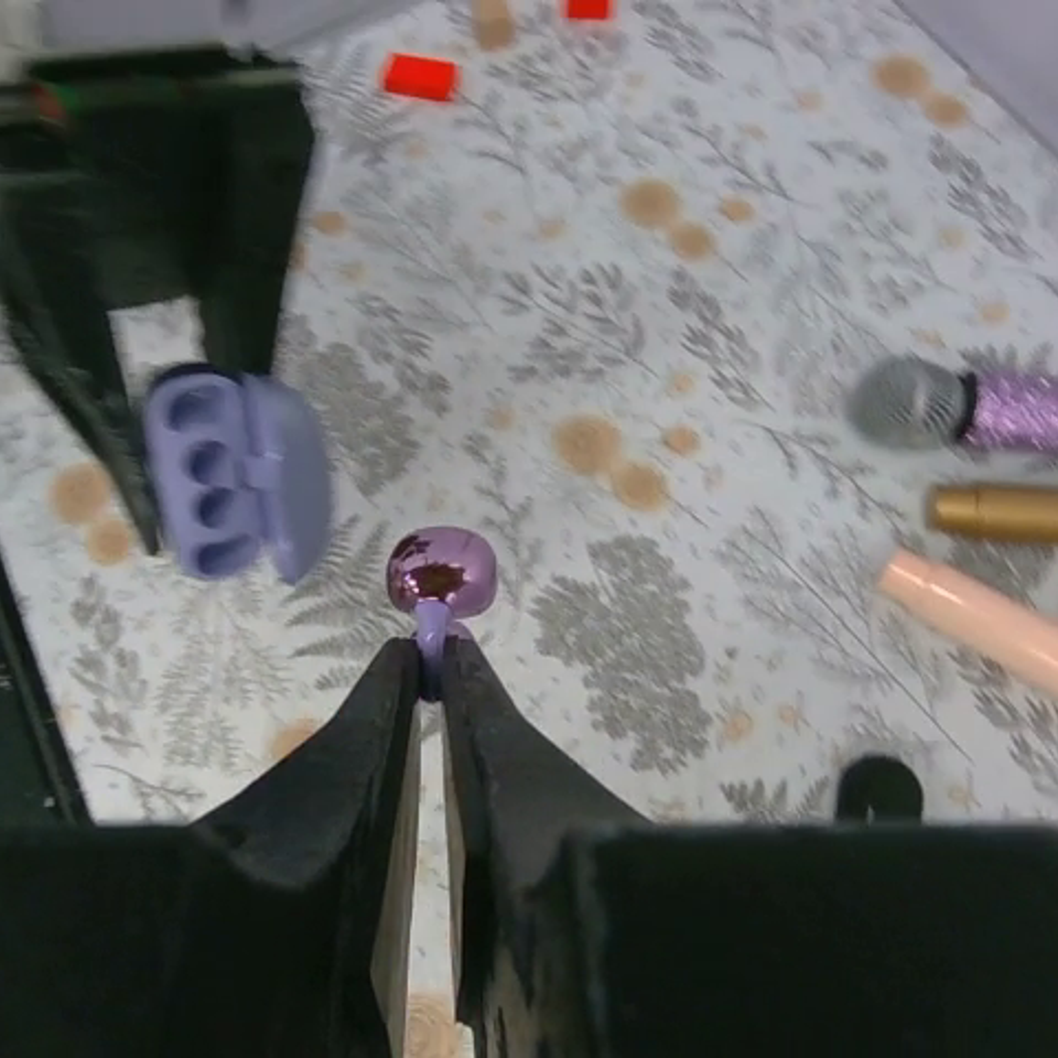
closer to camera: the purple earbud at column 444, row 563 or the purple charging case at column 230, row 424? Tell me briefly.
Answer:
The nearer one is the purple earbud.
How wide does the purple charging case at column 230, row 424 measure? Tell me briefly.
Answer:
Roughly 47mm.
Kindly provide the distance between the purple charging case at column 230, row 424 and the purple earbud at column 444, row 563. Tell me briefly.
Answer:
Around 123mm.
